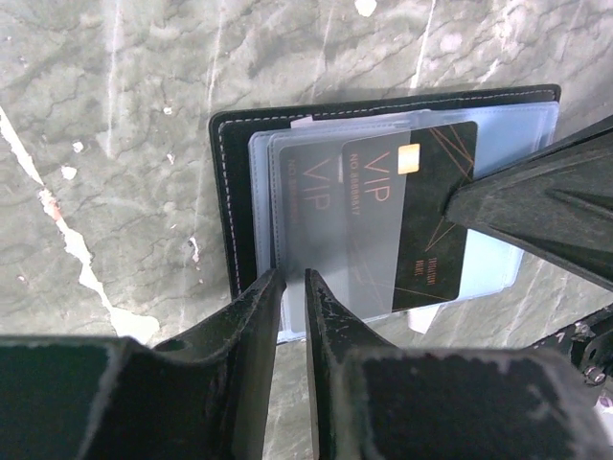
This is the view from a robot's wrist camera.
From where this photo was taken, how far away is the black VIP credit card seen at (426, 220)?
a) 9.6 centimeters
b) 15.8 centimeters
c) 5.9 centimeters
d) 3.6 centimeters
-> b)
In this picture, how far from the camera is the point at (156, 316)?
a) 30.8 centimeters
b) 14.7 centimeters
-> b)
Guess how far the black card holder seen at (233, 201) is from the lens.
a) 19.3 centimeters
b) 13.2 centimeters
c) 28.2 centimeters
d) 41.2 centimeters
-> b)
What distance separates the point at (40, 199) from the camera?
a) 7.1 centimeters
b) 11.5 centimeters
c) 4.4 centimeters
d) 18.7 centimeters
-> b)
how far is the point at (280, 396) from the black VIP credit card seen at (426, 220) in real life
a) 18.8 centimeters
b) 11.4 centimeters
-> b)
